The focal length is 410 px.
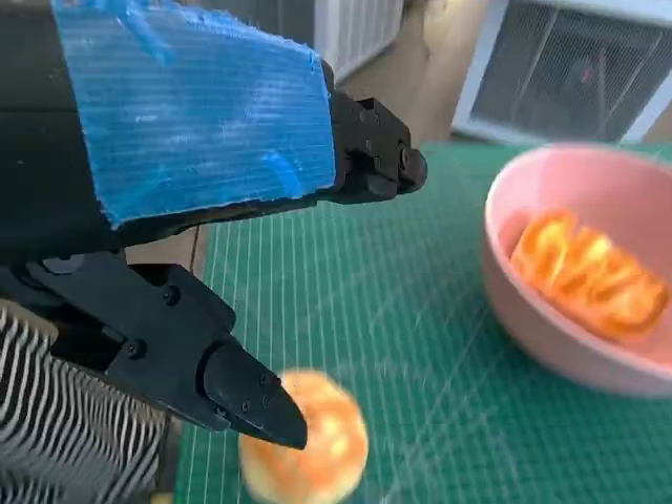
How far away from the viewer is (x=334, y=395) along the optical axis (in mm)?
217

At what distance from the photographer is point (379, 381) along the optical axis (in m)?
0.268

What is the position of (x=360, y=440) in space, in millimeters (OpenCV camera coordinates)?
(13, 95, 209)

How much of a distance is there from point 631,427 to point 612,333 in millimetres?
62

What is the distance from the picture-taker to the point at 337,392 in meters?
0.220

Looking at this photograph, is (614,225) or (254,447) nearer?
(254,447)

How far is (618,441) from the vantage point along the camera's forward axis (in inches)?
9.92

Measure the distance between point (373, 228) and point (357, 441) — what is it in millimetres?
190

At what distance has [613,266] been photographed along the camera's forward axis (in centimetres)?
26.7

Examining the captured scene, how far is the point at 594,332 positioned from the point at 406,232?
157 mm

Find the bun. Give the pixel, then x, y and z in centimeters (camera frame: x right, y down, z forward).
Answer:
(332, 443), at (-0.1, 9.2, 20.0)

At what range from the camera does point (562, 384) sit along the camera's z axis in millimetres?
272

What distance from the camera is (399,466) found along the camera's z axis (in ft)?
0.774

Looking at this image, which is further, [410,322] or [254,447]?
[410,322]

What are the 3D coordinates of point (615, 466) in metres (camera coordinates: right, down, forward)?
(0.167, 0.126, 0.243)

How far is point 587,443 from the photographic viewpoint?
0.821 ft

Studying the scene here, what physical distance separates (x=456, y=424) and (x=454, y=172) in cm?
25.2
